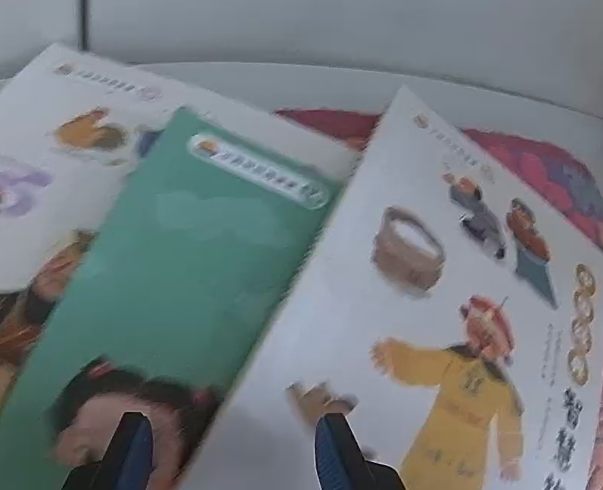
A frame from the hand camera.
The range from the camera to point x=481, y=361 is 17.0 cm.
The range from the camera to point x=299, y=53 is 25.6 cm.
The range from the camera to point x=226, y=350 is 13.7 cm.
The range from the camera to point x=155, y=169 is 15.9 cm.
The range from the camera to point x=253, y=92 is 22.5 cm.
